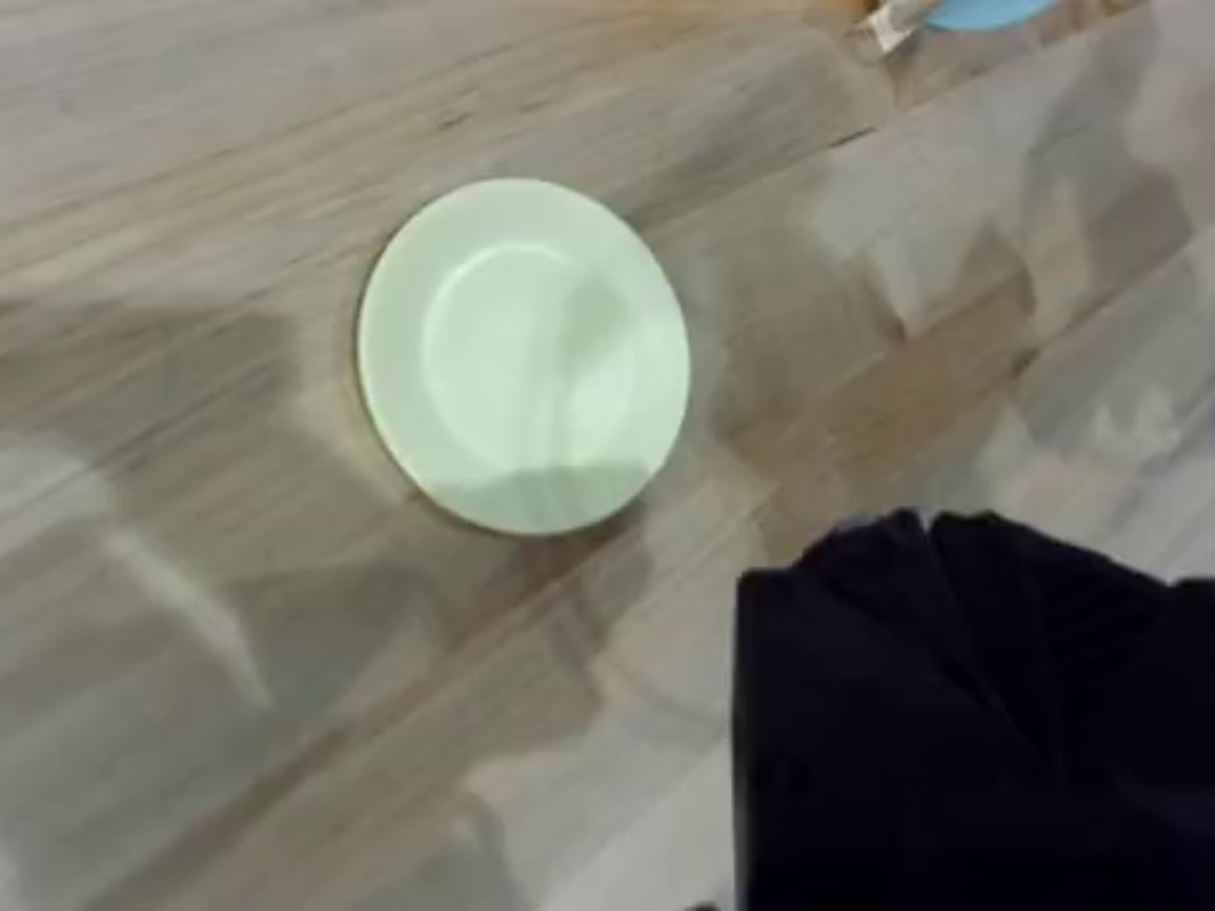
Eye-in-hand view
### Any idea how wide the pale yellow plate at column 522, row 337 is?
11.3cm

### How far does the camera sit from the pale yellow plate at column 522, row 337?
30.1cm

